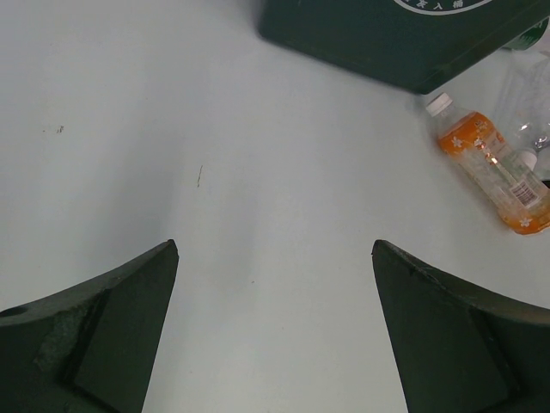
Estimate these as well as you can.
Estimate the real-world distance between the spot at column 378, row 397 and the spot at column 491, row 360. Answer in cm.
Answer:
34.3 centimeters
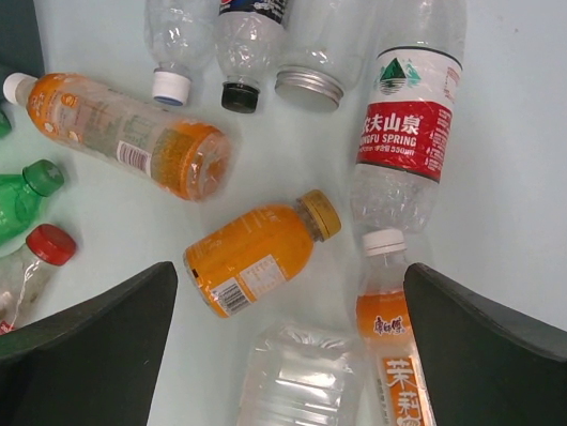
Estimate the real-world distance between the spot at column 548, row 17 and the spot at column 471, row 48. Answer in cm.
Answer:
6.2 centimeters
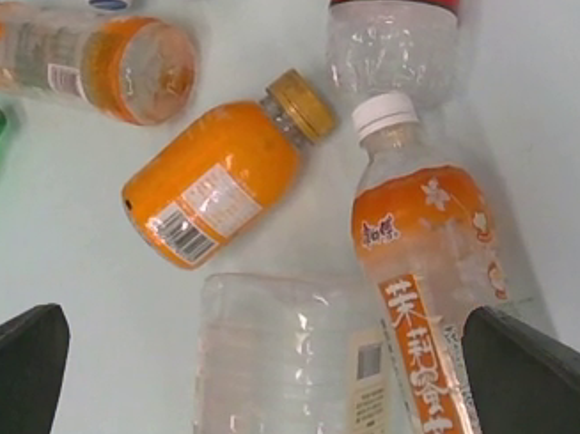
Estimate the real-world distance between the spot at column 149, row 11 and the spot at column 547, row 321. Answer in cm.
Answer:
31.5 centimeters
